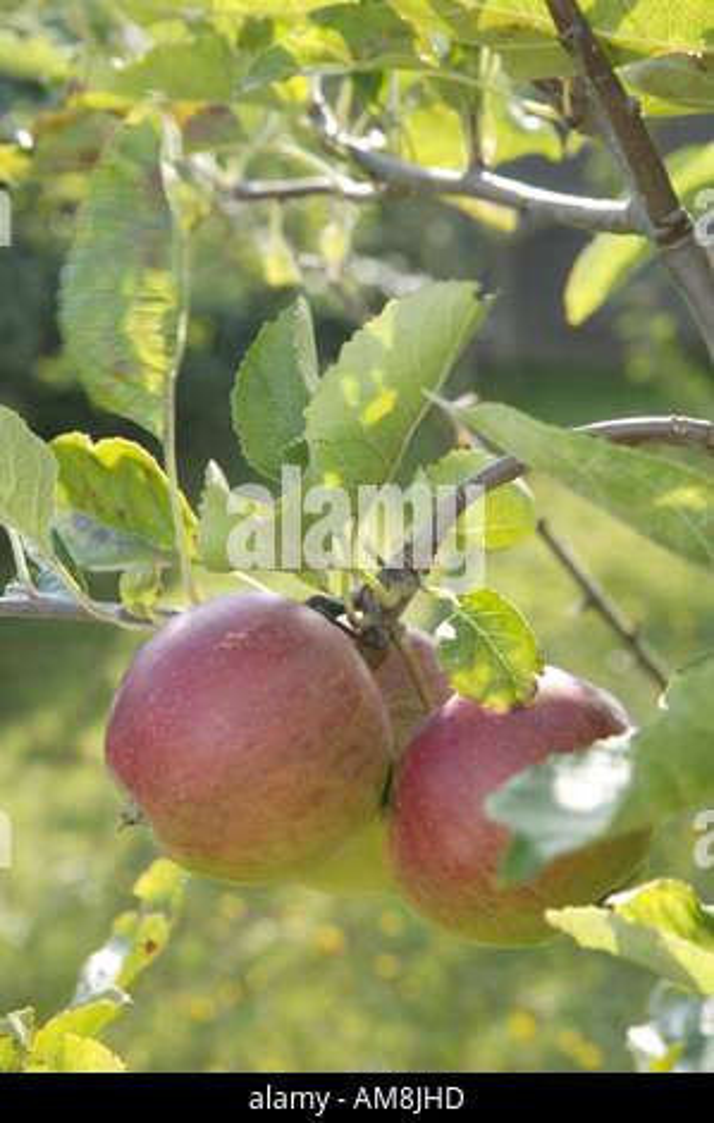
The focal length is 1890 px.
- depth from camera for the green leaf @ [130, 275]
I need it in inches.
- 17.5 inches, roughly.
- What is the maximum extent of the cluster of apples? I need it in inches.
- Approximately 5.4 inches.
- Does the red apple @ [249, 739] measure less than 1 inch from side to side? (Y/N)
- N
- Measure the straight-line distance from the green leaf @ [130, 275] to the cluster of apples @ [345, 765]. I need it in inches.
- Roughly 5.2 inches in a straight line.
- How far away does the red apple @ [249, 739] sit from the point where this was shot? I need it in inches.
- 18.0 inches.
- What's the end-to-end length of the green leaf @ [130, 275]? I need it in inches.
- Estimated 2.9 inches.
